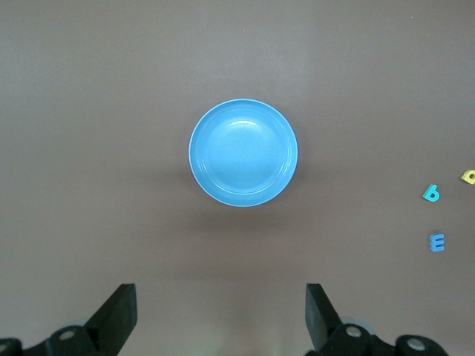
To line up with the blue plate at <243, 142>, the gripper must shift right.
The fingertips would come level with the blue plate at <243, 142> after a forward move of 38.1 cm.
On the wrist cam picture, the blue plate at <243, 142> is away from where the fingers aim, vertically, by 10.1 cm up.
